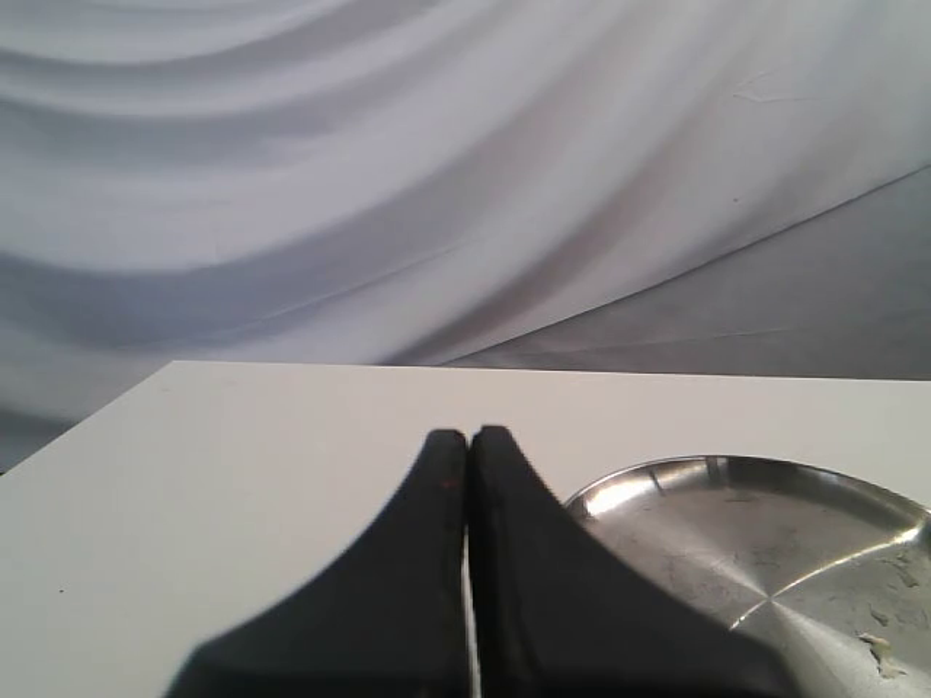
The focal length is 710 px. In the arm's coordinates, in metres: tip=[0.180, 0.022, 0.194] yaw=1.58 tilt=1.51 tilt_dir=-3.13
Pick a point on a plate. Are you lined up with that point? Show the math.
Plate: at (757, 559)
Spot straight below the gripper: below the picture
Gap right in the picture: about 0.164 m
Gap up in the picture: about 0.241 m
Picture right, in the arm's axes = (cos(yaw), sin(yaw)) = (cos(1.58), sin(1.58)) = (-0.009, 1.000)
Picture up, in the arm's axes = (-sin(yaw), cos(yaw)) = (-1.000, -0.009)
Move = gap right * picture right + gap up * picture up = 0.164 * (-0.009, 1.000) + 0.241 * (-1.000, -0.009) = (-0.242, 0.162) m
Target = tip + move = (0.180, 0.022) + (-0.242, 0.162) = (-0.062, 0.184) m
Length of the move = sqrt((-0.242)^2 + 0.162^2) = 0.291 m
Lined up (within 0.02 m)? 0.291 >= 0.02, so no
